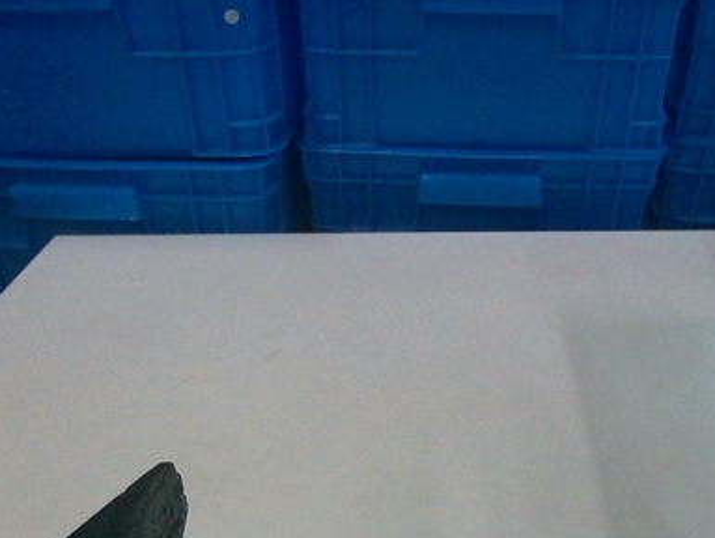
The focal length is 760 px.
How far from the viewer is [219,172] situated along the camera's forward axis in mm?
618

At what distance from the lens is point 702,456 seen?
374 mm

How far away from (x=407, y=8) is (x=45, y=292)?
1.113 feet

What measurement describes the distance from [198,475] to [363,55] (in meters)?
0.366

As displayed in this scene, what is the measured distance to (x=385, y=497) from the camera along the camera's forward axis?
0.364 metres

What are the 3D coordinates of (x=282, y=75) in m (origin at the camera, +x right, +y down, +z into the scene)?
(-0.058, -0.155, 0.626)

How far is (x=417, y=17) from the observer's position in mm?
594

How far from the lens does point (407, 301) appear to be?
53.0cm

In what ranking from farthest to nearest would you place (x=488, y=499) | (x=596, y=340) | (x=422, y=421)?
(x=596, y=340) > (x=422, y=421) > (x=488, y=499)

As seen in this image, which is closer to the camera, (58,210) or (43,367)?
(43,367)

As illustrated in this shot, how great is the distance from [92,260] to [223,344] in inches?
6.66

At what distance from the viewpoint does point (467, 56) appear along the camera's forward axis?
1.985 ft

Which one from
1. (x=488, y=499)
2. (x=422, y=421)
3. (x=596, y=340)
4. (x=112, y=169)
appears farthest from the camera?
(x=112, y=169)

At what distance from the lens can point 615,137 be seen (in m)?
0.624

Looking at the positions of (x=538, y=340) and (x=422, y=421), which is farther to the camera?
(x=538, y=340)

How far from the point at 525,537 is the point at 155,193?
419mm

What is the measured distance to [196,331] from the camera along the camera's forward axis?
0.509m

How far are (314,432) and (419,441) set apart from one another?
0.187ft

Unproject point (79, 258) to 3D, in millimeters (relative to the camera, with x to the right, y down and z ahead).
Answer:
(-210, -7, 605)

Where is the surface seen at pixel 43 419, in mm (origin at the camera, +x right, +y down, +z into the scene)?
(-173, 84, 438)

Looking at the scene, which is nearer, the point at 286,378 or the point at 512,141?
the point at 286,378

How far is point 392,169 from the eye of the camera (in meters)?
0.652

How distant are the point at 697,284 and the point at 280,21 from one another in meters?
0.375
